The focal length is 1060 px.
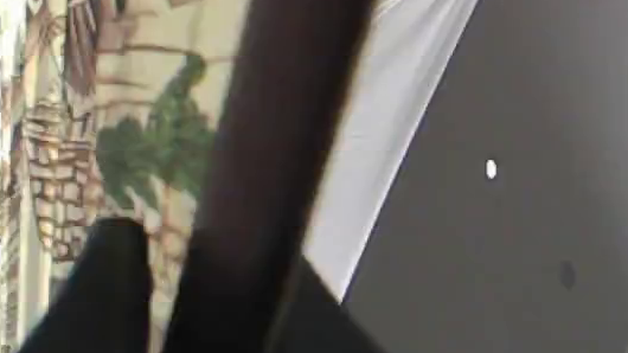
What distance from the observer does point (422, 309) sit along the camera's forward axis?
4.677 meters

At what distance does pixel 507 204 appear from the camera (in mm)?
4364

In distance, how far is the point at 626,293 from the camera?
3.998 meters

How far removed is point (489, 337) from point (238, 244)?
14.619ft

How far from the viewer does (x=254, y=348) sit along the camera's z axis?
0.296 feet

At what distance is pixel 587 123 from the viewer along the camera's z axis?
4031mm

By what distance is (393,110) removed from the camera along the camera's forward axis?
181.3 cm

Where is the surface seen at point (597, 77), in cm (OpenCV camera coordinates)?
(99.7, -36.0, 396.2)

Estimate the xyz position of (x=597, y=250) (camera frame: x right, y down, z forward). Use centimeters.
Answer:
(99.9, 25.1, 407.5)

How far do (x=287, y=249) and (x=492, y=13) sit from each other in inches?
167.58

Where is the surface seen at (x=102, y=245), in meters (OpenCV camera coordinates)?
(-0.021, 0.007, 0.109)

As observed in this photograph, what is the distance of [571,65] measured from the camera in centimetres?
403.2

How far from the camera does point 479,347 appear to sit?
4.468 metres

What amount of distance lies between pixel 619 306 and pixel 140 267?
409.4 centimetres

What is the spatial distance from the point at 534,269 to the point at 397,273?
0.719 m

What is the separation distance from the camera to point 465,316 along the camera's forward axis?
453.3 cm

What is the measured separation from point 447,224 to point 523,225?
0.398 m
